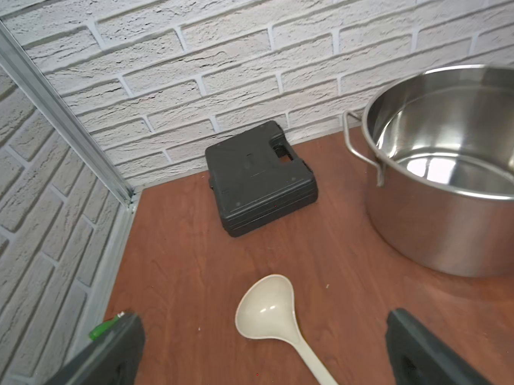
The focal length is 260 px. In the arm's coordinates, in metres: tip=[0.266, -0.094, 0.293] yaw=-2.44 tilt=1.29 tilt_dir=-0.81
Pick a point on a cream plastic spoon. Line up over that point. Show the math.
Cream plastic spoon: at (267, 310)
Going straight down, the gripper lands: below the picture
Offset right in the picture ≈ -0.059 m
Offset up in the picture ≈ 0.109 m
Picture right, in the arm's axes = (cos(yaw), sin(yaw)) = (cos(-2.44), sin(-2.44)) = (-0.764, -0.645)
Picture up, in the arm's axes = (-sin(yaw), cos(yaw)) = (0.645, -0.764)
Move = offset right × picture right + offset up × picture up = -0.059 × (-0.764, -0.645) + 0.109 × (0.645, -0.764) = (0.115, -0.045) m
Goal = tip + move = (0.266, -0.094) + (0.115, -0.045) = (0.381, -0.139) m
Length of the move = √(0.115² + (-0.045)²) = 0.123 m
Lined up before the move (within 0.02 m)? 0.123 ≥ 0.02, so no
